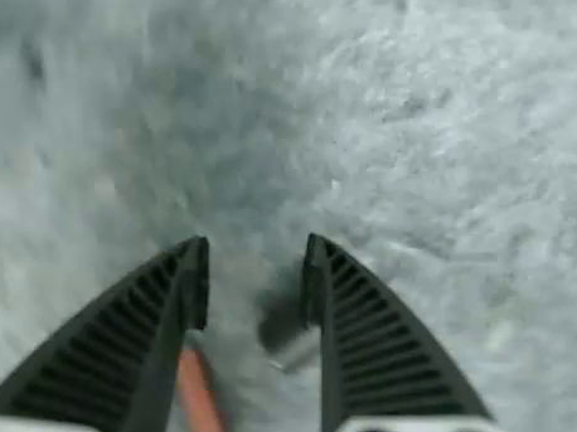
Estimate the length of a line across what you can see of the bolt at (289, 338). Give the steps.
Real size ≈ 2.5 cm
Opposite edges: (275, 287), (298, 369)
Size in the image = √((298 − 275)² + (369 − 287)²) = 85 px
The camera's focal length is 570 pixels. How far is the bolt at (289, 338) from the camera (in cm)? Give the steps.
Depth = focal length × real size ÷ size in the image = 570 × 2.5 ÷ 85 = 16.8 cm
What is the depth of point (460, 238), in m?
0.164
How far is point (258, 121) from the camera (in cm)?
18.5
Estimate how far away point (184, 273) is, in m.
0.112
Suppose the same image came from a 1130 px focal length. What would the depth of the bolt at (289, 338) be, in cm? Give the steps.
Depth = focal length × real size ÷ size in the image = 1130 × 2.5 ÷ 85 = 33.2 cm
